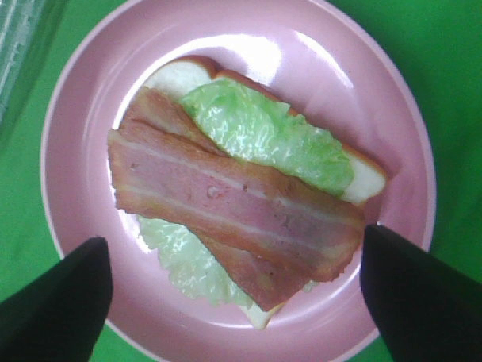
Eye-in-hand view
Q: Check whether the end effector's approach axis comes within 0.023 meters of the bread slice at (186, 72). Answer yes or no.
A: No.
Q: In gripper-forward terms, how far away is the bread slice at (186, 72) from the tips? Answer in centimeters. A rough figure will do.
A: 10 centimeters from the fingertips.
